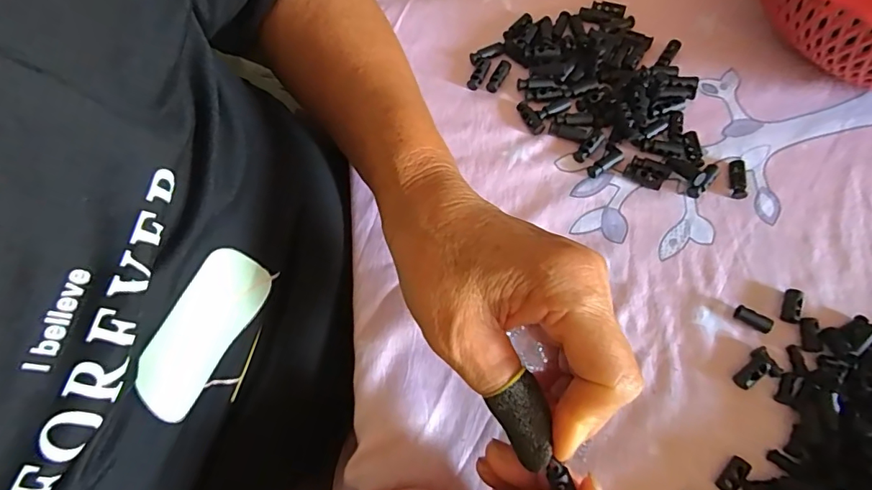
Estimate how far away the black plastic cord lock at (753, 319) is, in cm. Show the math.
Edges: (734, 310), (771, 328)
Real size ~ 2.3 cm
Size in pixels = sqrt((771 - 734)**2 + (328 - 310)**2) = 41 px
Focal length ~ 490 px
Distance = focal length * real size / size in pixels = 490 * 2.3 / 41 = 27.5 cm
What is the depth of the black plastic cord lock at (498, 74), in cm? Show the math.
Edges: (508, 61), (488, 92)
Real size ~ 2.6 cm
Size in pixels = sqrt((508 - 488)**2 + (92 - 61)**2) = 37 px
Distance = focal length * real size / size in pixels = 490 * 2.6 / 37 = 34.4 cm
